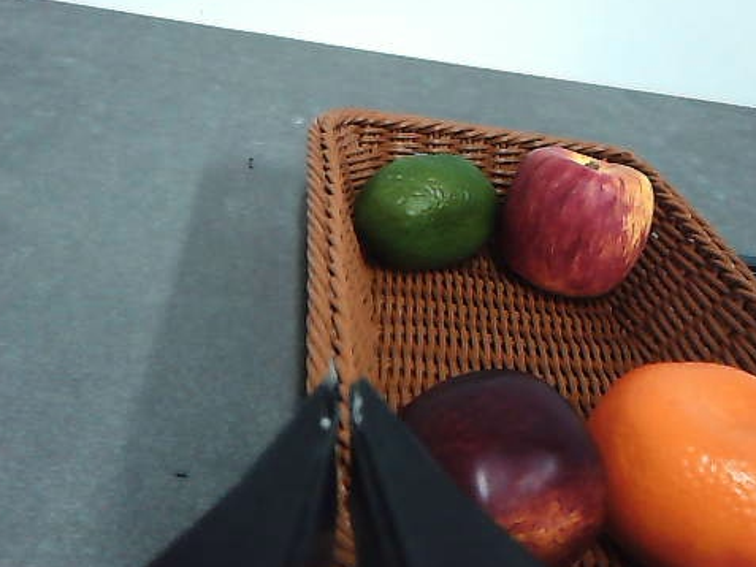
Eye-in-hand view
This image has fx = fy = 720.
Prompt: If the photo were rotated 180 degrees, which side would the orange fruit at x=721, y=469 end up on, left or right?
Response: left

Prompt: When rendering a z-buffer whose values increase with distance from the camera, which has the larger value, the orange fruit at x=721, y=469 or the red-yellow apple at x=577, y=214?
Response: the red-yellow apple

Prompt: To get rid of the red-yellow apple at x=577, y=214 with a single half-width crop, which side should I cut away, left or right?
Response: right

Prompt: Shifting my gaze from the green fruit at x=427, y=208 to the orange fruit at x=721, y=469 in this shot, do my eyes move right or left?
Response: right

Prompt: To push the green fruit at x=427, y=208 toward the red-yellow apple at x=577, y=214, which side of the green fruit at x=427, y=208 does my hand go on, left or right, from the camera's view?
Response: left

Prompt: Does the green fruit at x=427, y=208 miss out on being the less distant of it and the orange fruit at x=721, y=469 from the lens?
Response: yes

